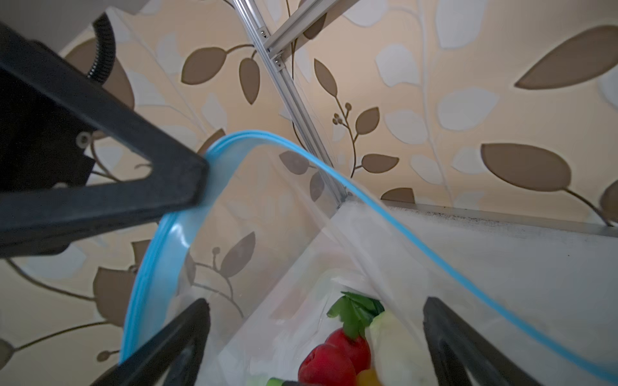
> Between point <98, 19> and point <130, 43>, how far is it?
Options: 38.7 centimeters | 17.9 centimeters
38.7 centimeters
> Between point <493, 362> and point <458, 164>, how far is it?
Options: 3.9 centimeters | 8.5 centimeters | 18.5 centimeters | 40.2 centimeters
40.2 centimeters
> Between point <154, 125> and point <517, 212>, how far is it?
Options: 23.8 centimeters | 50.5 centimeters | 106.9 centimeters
50.5 centimeters
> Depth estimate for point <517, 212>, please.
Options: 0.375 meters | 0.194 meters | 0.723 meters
0.375 meters
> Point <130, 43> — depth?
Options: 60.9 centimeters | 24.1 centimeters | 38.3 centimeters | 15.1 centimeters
38.3 centimeters
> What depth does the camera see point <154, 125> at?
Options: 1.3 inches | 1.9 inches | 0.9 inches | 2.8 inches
2.8 inches
